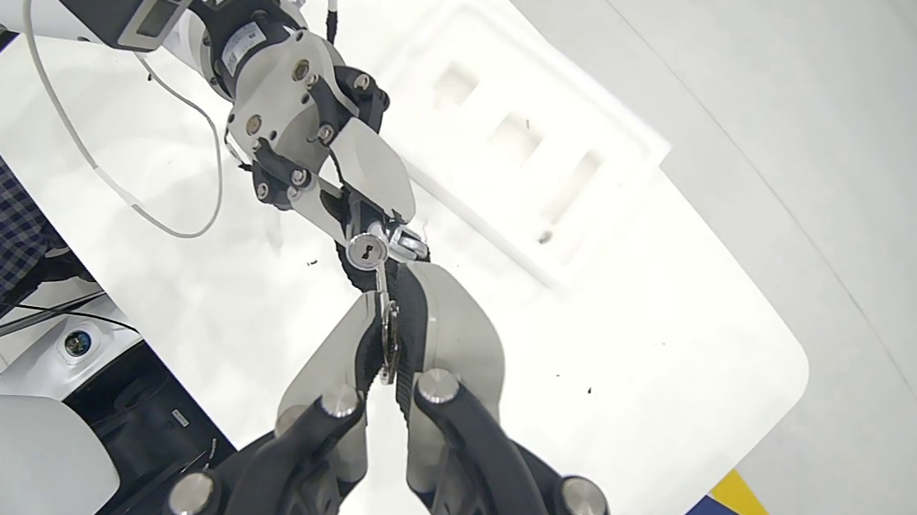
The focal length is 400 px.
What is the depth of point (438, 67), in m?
0.44
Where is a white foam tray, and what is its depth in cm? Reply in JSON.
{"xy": [537, 144], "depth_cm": 44.2}
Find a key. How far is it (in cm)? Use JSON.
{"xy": [385, 318], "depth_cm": 11.5}
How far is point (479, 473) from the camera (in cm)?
7.1
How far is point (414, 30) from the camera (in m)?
0.46
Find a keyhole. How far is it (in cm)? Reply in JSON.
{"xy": [367, 250], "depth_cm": 18.1}
